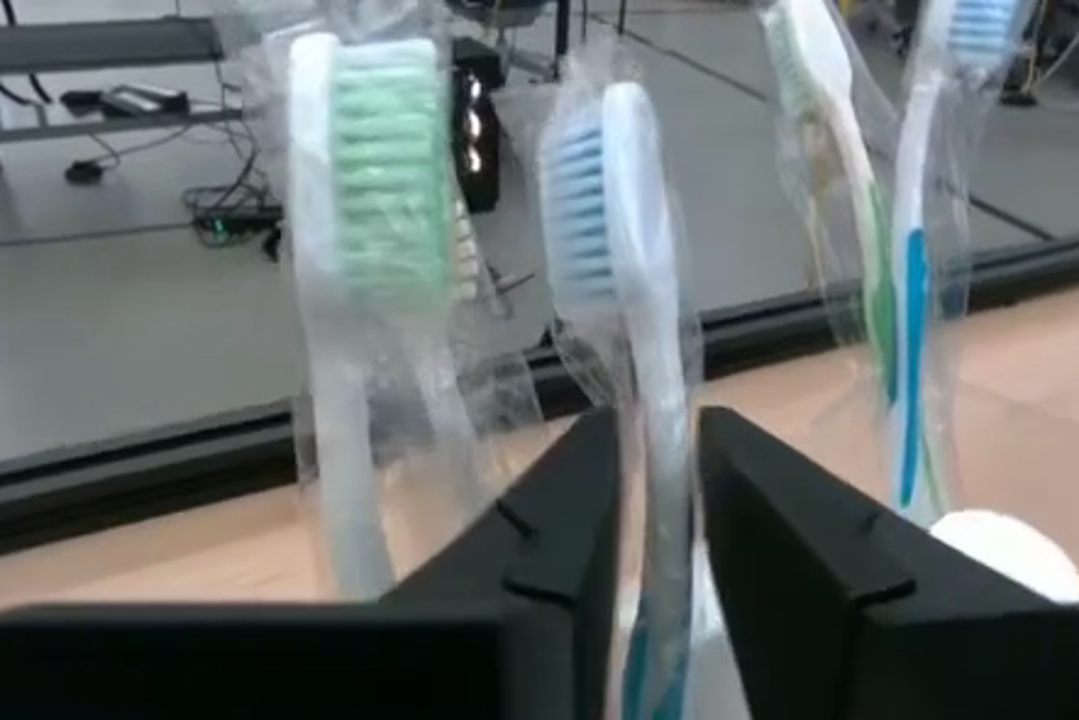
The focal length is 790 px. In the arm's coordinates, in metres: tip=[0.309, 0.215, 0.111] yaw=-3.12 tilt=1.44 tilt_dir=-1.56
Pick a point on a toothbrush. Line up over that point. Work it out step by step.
Toothbrush: at (604, 179)
Where the gripper would land: (653, 433)
Error right in the image ≈ -0.010 m
Error up in the image ≈ 0.008 m
Image right, in the arm's axes = (cos(yaw), sin(yaw)) = (cos(-3.12), sin(-3.12)) = (-1.000, -0.022)
Image up, in the arm's axes = (-sin(yaw), cos(yaw)) = (0.022, -1.000)
Move = error right * image right + error up * image up = -0.010 * (-1.000, -0.022) + 0.008 * (0.022, -1.000) = (0.010, -0.008) m
Target = tip + move = (0.309, 0.215) + (0.010, -0.008) = (0.319, 0.207) m
Length of the move = sqrt(0.010^2 + (-0.008)^2) = 0.013 m
Lined up before the move (within 0.02 m)? 0.013 < 0.02, so yes
